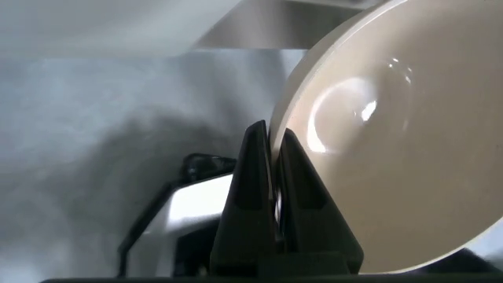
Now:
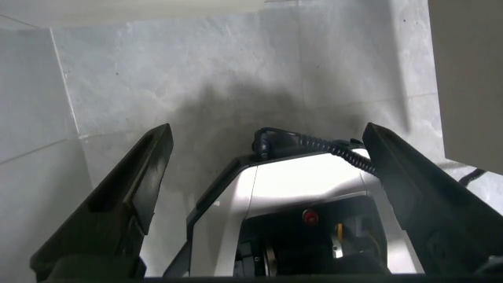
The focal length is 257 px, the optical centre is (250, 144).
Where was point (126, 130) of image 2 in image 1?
[38, 166]
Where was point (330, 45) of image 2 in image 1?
[239, 85]
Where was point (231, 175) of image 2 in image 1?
[164, 198]
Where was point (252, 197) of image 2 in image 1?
[184, 216]
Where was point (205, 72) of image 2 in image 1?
[128, 106]
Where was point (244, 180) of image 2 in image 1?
[176, 200]
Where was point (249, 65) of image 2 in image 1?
[171, 100]
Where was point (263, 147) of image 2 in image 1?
[192, 170]
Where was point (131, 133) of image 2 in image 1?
[45, 169]
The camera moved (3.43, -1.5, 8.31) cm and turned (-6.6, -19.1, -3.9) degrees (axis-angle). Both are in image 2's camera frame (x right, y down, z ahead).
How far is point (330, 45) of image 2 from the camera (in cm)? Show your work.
Same point in image 1: (239, 85)
Lens distortion: small
With the camera's turn undone = (239, 85) rotated by (6.6, 19.1, 3.9) degrees = (334, 51)
Disparity in y = 51 - 45 = 6 px, too small to triangulate
Estimated depth: about 64.6 cm
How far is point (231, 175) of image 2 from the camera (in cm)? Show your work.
Same point in image 1: (164, 198)
Lens distortion: small
With the camera's turn undone = (164, 198) rotated by (6.6, 19.1, 3.9) degrees = (251, 163)
Disparity in x = 251 - 231 = 20 px
Pixels from centre = 251 - 250 = 1 px
Depth = (focal length * move right - pixels from centre * move ahead) / disparity = (257 * 3.43 - 1 * 8.31) / 20 = (881.51 - 8.31) / 20 = 873.2 / 20 = 43.7 cm
